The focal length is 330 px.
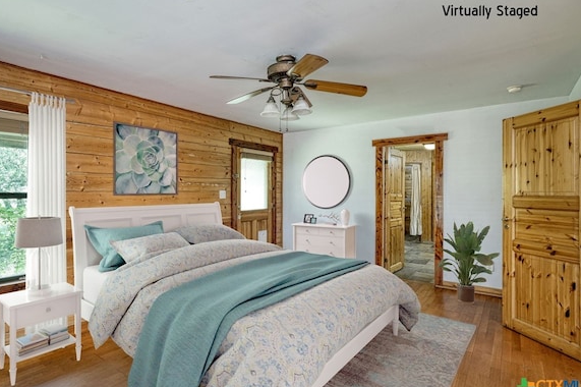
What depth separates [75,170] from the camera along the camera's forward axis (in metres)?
3.20

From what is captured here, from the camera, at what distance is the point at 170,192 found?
4.11m

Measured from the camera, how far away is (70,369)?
2.44 m

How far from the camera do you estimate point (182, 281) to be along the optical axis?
2337 millimetres

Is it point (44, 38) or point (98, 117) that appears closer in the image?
point (44, 38)

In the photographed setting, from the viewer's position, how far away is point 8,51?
2522mm

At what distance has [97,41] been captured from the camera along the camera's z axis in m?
2.37

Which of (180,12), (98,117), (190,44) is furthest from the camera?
(98,117)

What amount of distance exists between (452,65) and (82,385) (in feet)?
12.5

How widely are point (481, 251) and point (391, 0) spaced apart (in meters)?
3.64

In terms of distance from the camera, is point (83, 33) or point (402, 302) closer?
point (83, 33)

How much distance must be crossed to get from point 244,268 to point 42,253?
184 centimetres

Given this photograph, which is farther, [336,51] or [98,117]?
[98,117]

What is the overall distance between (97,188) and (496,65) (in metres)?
3.99

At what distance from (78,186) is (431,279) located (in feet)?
15.9

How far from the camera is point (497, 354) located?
275 cm

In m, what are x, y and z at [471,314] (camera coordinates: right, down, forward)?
(1.96, 1.31, 3.66)

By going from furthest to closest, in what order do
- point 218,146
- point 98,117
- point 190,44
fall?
point 218,146, point 98,117, point 190,44

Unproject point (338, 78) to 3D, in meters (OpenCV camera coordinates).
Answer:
(0.46, -1.10, 3.16)

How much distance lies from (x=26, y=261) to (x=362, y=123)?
4.56 meters

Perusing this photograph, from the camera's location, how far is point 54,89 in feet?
10.0

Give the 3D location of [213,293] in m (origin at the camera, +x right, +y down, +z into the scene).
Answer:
(-0.50, 0.64, 2.09)

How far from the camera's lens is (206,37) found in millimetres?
2320
